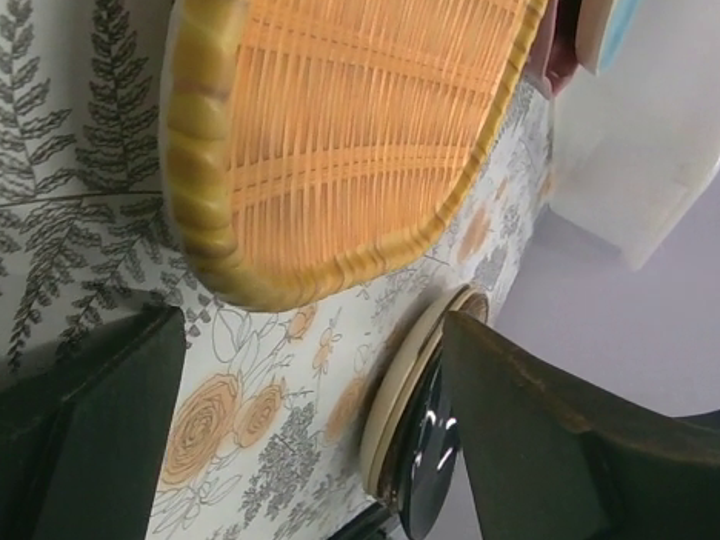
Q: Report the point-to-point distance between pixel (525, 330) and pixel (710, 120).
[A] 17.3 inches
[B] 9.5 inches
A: A
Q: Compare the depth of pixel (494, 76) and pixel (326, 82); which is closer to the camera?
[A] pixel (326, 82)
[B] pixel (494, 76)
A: A
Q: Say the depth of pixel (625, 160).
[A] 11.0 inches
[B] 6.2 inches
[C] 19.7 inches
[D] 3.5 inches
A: C
